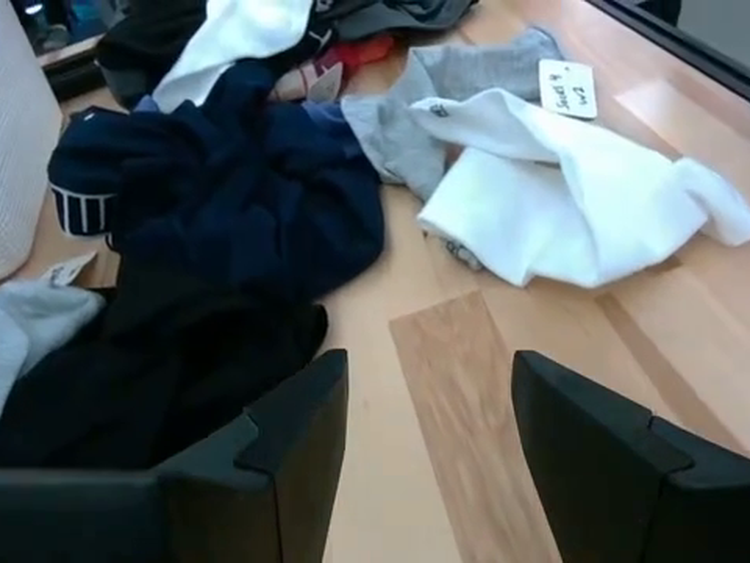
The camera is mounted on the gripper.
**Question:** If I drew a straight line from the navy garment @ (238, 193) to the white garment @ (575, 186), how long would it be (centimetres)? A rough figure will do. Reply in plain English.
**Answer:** Measured in 3D, the distance from the navy garment @ (238, 193) to the white garment @ (575, 186) is 16 cm.

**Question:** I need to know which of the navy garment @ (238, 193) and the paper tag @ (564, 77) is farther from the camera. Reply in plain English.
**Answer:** Checking the navy garment @ (238, 193) against the paper tag @ (564, 77), the farther from the camera turns out to be the paper tag.

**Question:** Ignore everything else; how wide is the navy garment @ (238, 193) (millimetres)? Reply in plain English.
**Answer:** The navy garment @ (238, 193) measures 178 mm across.

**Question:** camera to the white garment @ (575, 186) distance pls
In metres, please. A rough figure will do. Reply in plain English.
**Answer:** The white garment @ (575, 186) appears at a camera distance of 0.21 m.

